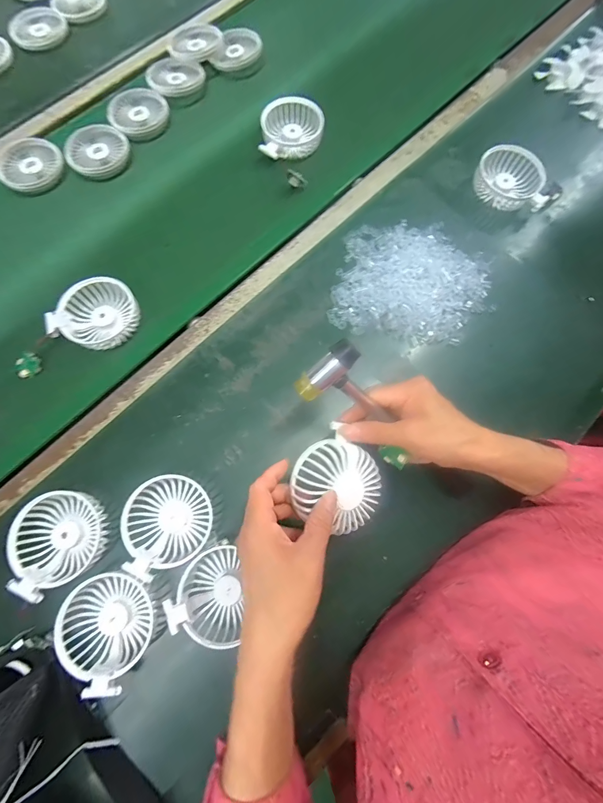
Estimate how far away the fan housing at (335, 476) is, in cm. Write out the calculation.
Edges: (335, 433), (335, 535)
Physical size ≈ 9.5 cm
Apparent size = 535 - 433 = 102 px
Focal length ≈ 340 px
Depth = focal length * physical size / apparent size = 340 * 9.5 / 102 = 31.7 cm
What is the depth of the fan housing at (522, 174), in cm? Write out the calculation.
Edges: (473, 189), (562, 189)
Physical size ≈ 12.6 cm
Apparent size = 562 - 473 = 89 px
Depth = focal length * physical size / apparent size = 340 * 12.6 / 89 = 48.1 cm
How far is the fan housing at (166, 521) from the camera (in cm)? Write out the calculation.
Edges: (149, 480), (149, 582)
Physical size ≈ 10.9 cm
Apparent size = 582 - 480 = 102 px
Depth = focal length * physical size / apparent size = 340 * 10.9 / 102 = 36.3 cm
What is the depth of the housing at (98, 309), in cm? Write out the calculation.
Edges: (44, 315), (141, 315)
Physical size ≈ 12.1 cm
Apparent size = 141 - 44 = 97 px
Depth = focal length * physical size / apparent size = 340 * 12.1 / 97 = 42.4 cm
